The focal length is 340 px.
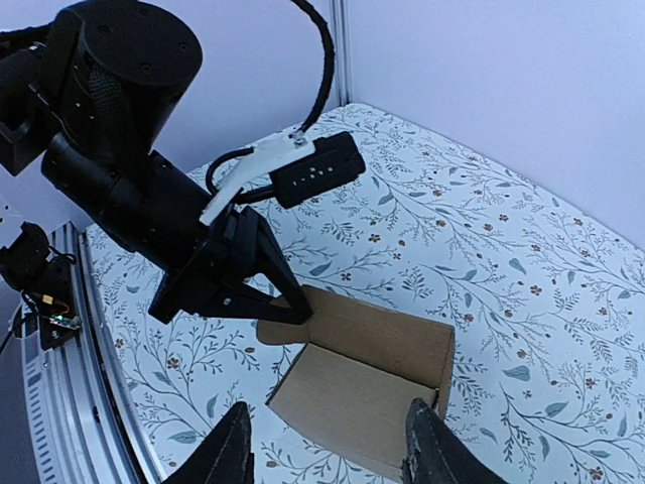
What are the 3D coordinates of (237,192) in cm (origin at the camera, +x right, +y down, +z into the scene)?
(-4.7, -2.6, 18.1)

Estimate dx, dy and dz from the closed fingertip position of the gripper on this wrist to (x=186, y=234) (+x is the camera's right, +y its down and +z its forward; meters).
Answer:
(-0.076, -0.056, 0.085)

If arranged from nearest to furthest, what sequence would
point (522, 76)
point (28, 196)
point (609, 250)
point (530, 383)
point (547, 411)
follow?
point (547, 411), point (530, 383), point (609, 250), point (522, 76), point (28, 196)

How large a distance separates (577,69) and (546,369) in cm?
43.8

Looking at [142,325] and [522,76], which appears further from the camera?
[522,76]

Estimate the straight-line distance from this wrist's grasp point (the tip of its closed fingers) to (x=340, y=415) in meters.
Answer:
0.137

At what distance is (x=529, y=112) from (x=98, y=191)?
2.029ft

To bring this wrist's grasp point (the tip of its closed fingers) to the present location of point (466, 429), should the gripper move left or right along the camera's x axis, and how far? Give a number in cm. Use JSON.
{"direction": "right", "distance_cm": 13.8}

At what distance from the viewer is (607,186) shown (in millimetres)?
429

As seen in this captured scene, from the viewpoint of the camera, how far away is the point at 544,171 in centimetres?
52.6

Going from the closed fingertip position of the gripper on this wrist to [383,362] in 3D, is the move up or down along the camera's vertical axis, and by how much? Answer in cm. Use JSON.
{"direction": "down", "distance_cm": 3.3}

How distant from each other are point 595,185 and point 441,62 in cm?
37.1

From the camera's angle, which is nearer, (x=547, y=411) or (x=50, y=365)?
(x=547, y=411)

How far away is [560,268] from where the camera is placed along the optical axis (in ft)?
1.335

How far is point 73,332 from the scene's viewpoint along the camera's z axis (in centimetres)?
38.6

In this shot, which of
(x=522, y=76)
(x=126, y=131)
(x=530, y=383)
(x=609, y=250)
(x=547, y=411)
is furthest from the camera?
(x=522, y=76)

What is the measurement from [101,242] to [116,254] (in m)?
0.061

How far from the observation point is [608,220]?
0.450m

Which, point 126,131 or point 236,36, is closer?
point 126,131

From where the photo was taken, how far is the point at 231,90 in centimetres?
67.7

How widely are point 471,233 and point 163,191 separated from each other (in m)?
0.426

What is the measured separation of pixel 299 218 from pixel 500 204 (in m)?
0.328

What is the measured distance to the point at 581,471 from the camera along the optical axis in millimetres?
221

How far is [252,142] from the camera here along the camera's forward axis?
786mm

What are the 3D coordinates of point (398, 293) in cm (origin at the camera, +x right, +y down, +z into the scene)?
(9.1, 6.6, 41.0)

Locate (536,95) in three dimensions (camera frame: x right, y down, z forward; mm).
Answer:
(358, -243, 467)

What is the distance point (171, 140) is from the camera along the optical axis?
653 millimetres
